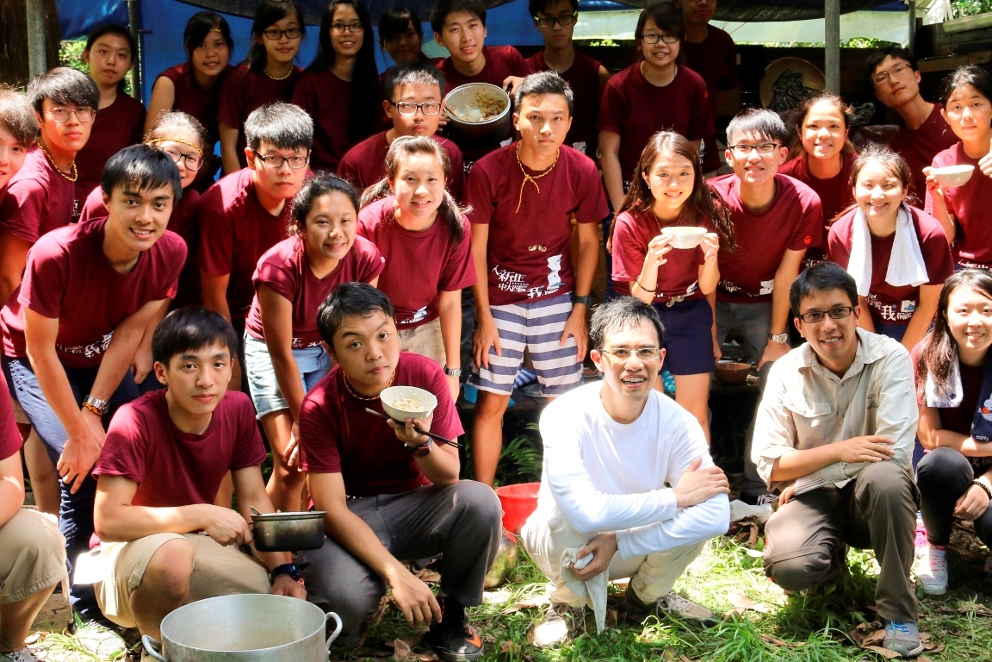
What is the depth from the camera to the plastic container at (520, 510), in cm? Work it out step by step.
Edges: (517, 483), (518, 534)
Physical size across the view: about 19.1 cm
Size in pixels = sqrt((518 - 517)^2 + (534 - 483)^2) = 51 px
Focal length: about 1200 px
Distance = focal length * physical size / size in pixels = 1200 * 19.1 / 51 = 449.4 cm
